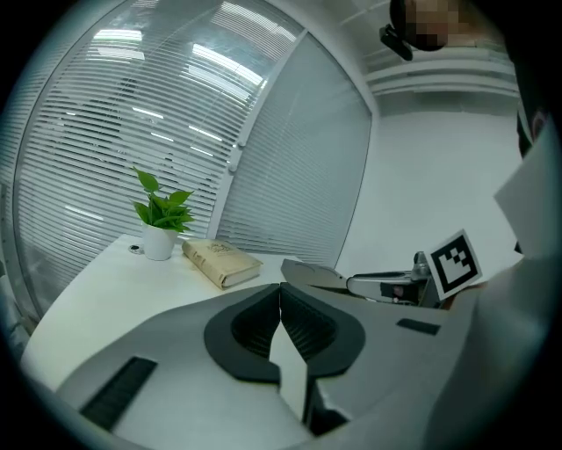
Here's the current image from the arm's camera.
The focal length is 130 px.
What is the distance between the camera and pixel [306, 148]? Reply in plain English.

The depth is 0.675 m.

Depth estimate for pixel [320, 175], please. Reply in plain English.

0.780 m or so.

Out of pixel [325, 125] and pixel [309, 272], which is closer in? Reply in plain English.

It looks like pixel [309, 272] is nearer.

